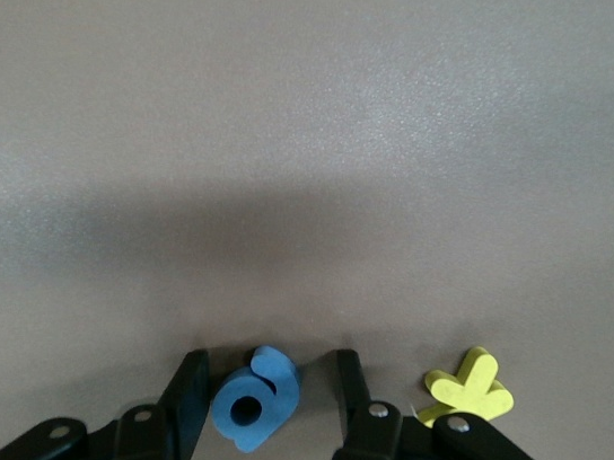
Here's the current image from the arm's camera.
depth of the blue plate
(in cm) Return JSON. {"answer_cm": null}
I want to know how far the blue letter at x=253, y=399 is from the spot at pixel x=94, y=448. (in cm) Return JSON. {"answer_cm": 5.5}
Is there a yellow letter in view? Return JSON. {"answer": true}
